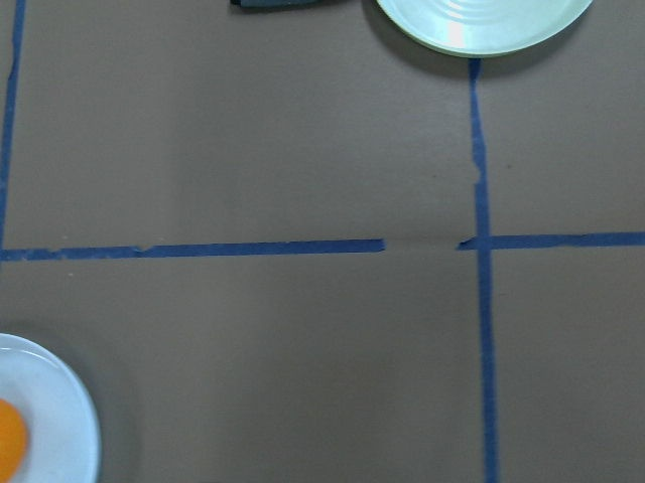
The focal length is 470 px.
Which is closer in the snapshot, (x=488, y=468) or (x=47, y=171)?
(x=488, y=468)

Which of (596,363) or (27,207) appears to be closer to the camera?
(596,363)

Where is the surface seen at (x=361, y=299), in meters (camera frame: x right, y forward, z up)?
(0.028, 0.350, -0.045)

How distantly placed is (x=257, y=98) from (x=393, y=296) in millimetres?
195

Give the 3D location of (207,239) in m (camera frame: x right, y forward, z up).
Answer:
(-0.093, 0.371, 0.000)

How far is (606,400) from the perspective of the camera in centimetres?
31.9

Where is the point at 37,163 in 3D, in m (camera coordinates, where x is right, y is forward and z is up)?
(-0.245, 0.399, 0.066)

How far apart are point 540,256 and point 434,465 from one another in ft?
0.549

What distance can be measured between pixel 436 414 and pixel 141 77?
0.360 meters

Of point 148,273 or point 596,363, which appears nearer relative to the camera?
point 596,363

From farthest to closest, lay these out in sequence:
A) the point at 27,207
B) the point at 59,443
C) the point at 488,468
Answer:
the point at 27,207, the point at 59,443, the point at 488,468

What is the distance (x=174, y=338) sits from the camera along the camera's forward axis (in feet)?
1.185

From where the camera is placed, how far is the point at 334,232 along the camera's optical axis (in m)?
0.360

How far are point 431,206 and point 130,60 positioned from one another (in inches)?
11.25

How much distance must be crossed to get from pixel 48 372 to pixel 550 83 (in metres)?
0.447

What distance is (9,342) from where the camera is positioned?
0.359 m

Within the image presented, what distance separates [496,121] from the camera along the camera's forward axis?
358 mm

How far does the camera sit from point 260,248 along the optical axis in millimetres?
365

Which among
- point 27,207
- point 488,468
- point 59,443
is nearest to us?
point 488,468

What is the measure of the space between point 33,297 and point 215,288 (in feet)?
0.503

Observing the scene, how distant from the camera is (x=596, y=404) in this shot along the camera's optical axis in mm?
320

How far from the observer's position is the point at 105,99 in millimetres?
400

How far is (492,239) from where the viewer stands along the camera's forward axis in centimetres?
34.5
